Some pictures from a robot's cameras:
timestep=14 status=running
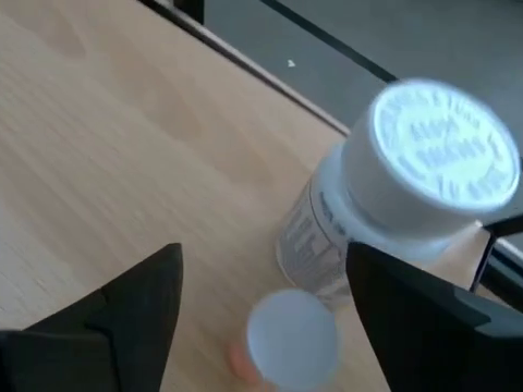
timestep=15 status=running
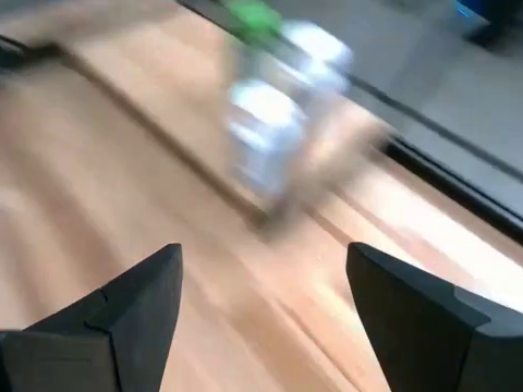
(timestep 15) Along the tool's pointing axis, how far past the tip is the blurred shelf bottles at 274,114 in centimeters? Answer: That'd be 19 centimeters.
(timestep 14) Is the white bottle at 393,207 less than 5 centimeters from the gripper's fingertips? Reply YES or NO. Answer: YES
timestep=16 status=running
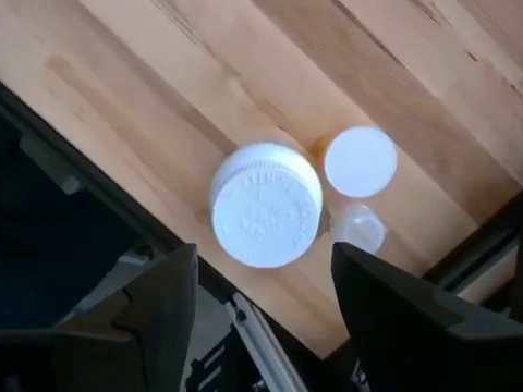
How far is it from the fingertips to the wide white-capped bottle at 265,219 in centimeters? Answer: About 6 centimeters from the wide white-capped bottle at 265,219.
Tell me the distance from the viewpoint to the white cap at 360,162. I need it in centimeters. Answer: Roughly 22 centimeters from the viewpoint.
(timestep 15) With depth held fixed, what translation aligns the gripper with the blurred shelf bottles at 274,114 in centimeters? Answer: 2 centimeters right and 2 centimeters up, roughly.
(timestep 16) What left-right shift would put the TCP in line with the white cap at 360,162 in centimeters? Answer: Estimate: 7 centimeters right.
